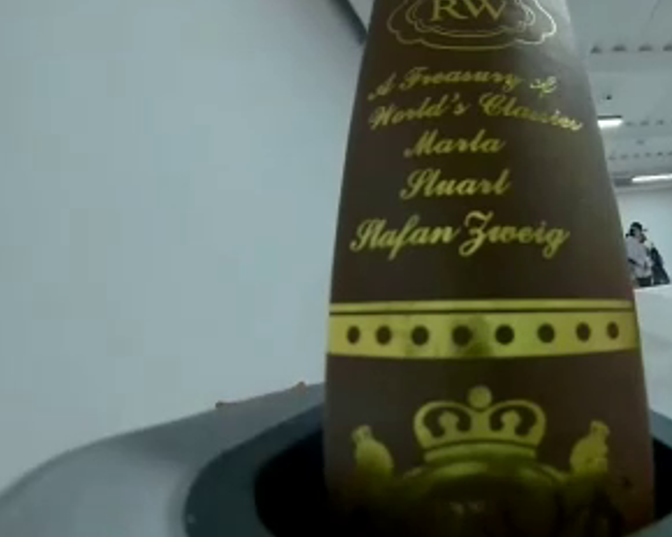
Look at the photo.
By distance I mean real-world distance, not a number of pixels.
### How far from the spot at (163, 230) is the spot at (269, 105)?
654 mm

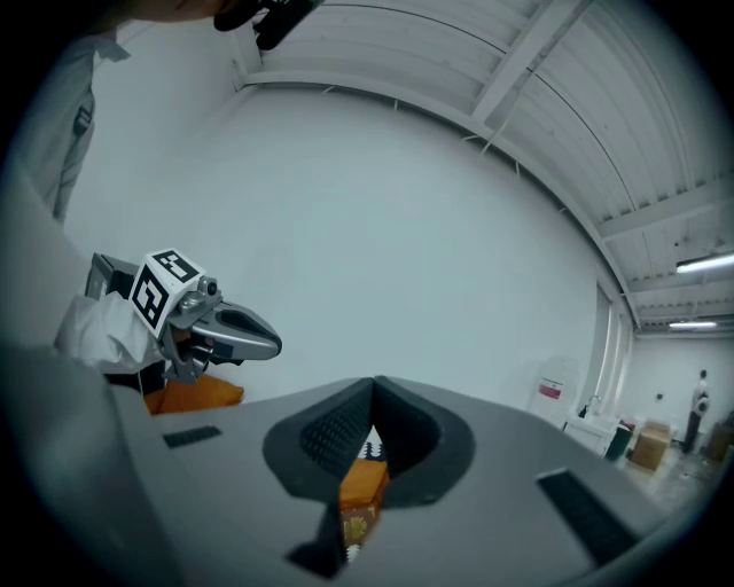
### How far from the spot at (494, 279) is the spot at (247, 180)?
1560 mm

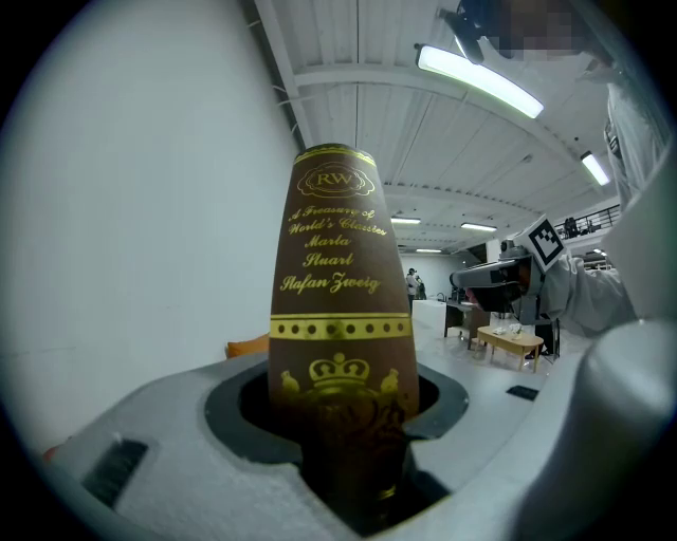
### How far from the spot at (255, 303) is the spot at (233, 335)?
267 mm

